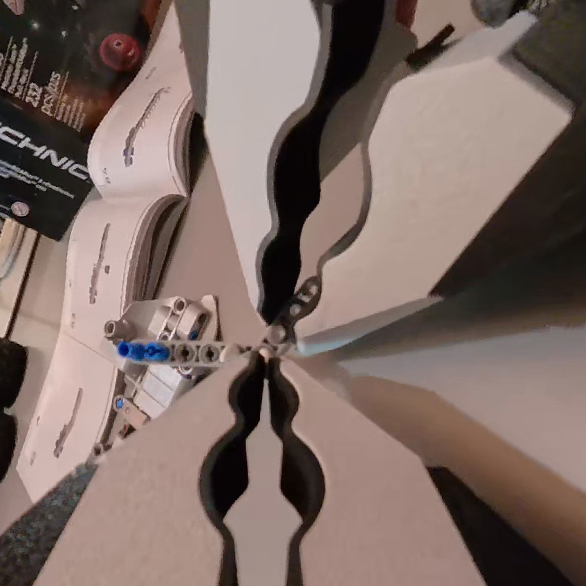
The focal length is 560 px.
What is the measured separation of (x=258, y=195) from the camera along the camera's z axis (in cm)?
13.0

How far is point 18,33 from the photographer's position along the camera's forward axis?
0.376 meters

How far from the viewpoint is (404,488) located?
0.289 ft

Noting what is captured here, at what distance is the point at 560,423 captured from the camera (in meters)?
0.113

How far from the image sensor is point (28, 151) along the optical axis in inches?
15.68

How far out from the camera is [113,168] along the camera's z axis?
348mm

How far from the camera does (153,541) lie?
2.93 inches

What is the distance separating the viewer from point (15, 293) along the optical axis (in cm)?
51.1
